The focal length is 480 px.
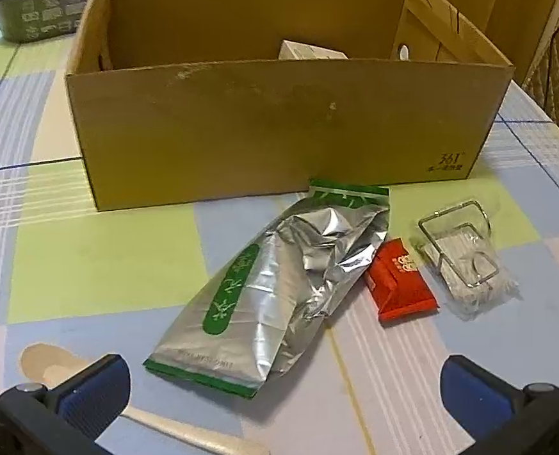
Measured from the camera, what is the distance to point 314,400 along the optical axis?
10.84 inches

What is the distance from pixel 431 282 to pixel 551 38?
879 mm

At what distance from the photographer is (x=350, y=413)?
27.2 cm

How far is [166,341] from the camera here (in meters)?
0.279

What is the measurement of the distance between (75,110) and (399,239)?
0.814 ft

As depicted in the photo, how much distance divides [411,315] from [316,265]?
81 millimetres

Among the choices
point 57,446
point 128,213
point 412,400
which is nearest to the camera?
point 57,446

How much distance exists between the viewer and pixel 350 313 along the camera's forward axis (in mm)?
320

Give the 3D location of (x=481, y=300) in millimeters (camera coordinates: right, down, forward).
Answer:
(149, 54, 329)

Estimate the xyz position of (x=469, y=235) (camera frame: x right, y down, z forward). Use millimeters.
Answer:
(150, 6, 357)

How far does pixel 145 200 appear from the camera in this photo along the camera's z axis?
1.194 ft

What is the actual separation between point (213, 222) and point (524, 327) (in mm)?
252

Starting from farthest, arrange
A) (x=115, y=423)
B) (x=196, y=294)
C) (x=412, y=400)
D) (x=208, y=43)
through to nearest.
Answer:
(x=208, y=43) → (x=196, y=294) → (x=412, y=400) → (x=115, y=423)

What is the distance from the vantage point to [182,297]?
317 millimetres

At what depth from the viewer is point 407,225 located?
0.383 m

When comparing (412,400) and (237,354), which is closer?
(237,354)

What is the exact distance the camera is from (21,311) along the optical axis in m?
0.295

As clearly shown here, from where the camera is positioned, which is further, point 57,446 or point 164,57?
point 164,57

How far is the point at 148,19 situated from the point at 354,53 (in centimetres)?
24.1

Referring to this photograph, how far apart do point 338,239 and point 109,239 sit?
170 mm

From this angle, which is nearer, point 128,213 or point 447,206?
point 128,213

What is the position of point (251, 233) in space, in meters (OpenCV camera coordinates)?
(-0.021, 0.004, 0.362)

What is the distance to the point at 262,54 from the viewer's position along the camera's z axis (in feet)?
1.694
